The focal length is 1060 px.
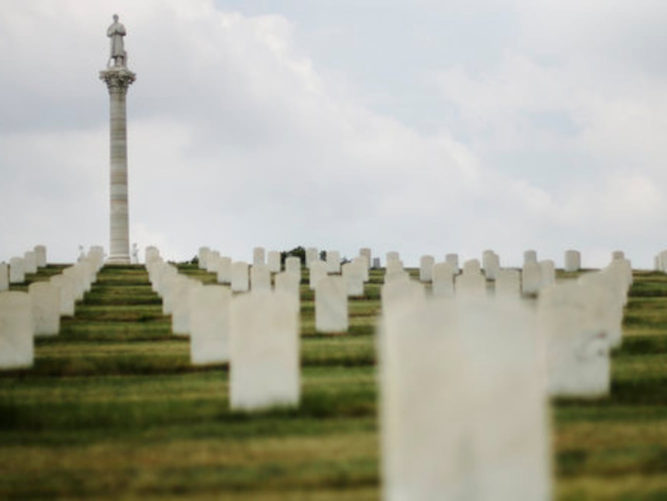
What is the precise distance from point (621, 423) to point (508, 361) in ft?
14.0

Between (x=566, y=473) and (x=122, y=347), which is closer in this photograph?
(x=566, y=473)

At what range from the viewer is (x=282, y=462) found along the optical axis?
30.9 feet

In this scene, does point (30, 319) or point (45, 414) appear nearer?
point (45, 414)

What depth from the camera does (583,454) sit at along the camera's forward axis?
942cm

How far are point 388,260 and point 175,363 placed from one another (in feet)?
62.1

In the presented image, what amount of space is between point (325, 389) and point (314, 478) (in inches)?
183

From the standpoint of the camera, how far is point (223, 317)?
17.1 m

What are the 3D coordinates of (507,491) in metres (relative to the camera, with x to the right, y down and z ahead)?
(1.16, 1.60, 7.08)

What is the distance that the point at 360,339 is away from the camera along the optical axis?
19.5 m

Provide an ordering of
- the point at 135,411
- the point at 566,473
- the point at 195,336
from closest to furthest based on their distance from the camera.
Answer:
the point at 566,473
the point at 135,411
the point at 195,336

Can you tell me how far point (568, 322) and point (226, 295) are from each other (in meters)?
6.09

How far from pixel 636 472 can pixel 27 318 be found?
11307mm

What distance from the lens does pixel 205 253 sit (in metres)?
43.0

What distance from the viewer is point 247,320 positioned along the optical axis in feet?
39.9

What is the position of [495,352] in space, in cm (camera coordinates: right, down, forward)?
(109, 69, 716)

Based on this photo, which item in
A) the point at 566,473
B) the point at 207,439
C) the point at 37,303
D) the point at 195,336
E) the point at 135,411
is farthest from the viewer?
the point at 37,303

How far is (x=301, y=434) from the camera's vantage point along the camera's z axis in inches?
424

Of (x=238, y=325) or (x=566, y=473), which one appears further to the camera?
(x=238, y=325)

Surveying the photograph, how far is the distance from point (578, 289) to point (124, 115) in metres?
42.0

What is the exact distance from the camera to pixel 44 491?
8.96 m

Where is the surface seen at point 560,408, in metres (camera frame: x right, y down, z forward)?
(2.57, 1.79, 12.09)

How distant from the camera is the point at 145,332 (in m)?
22.0
